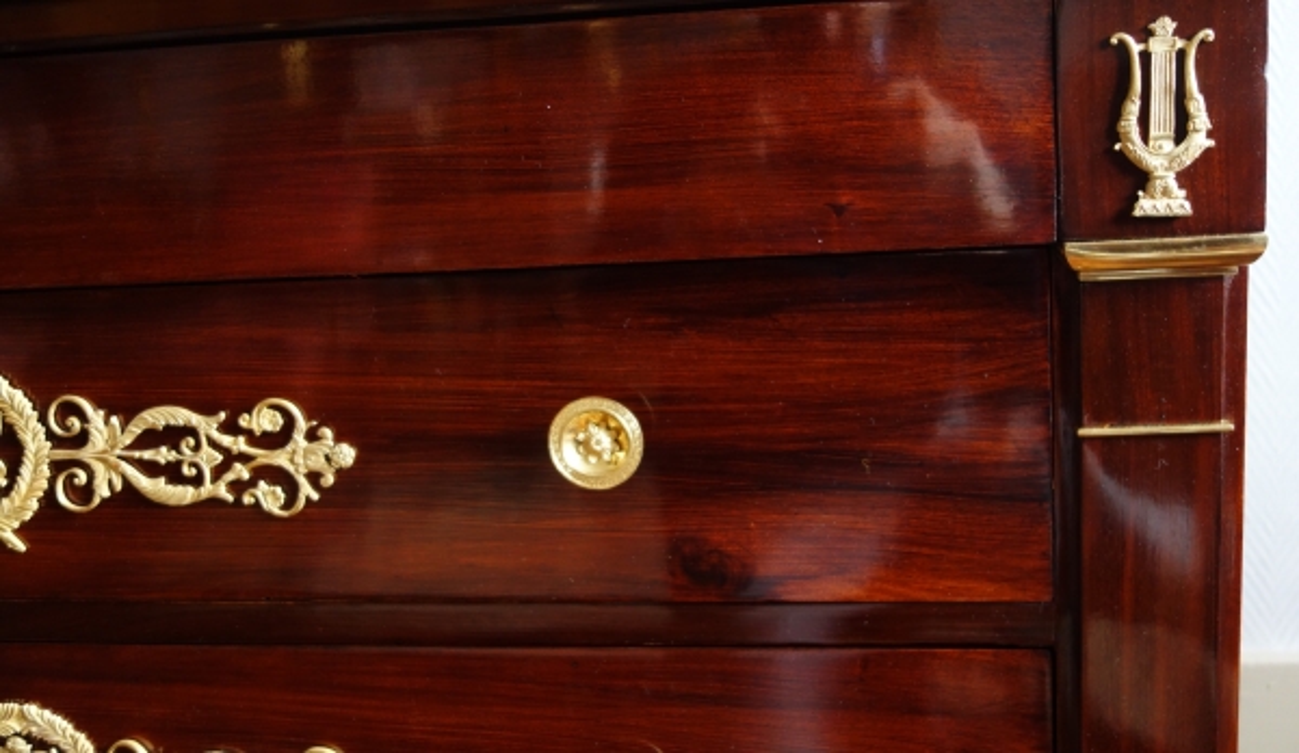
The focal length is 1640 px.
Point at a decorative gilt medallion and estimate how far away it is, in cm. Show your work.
Pixel: (1163, 117)
Edge pixels: (1163, 215), (1165, 16)
Size in the image = sqrt((1165 - 1163)**2 + (215 - 16)**2) = 199 px
Physical size ~ 10.4 cm
Depth = focal length * physical size / size in the image = 1640 * 10.4 / 199 = 85.7 cm
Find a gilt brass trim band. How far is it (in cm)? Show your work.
Pixel: (1163, 256)
Edge pixels: (1068, 260), (1265, 249)
Size in the image = sqrt((1265 - 1068)**2 + (260 - 249)**2) = 197 px
Physical size ~ 10.4 cm
Depth = focal length * physical size / size in the image = 1640 * 10.4 / 197 = 86.6 cm
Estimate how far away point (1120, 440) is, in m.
0.888
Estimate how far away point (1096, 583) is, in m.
0.903
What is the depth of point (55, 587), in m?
1.006
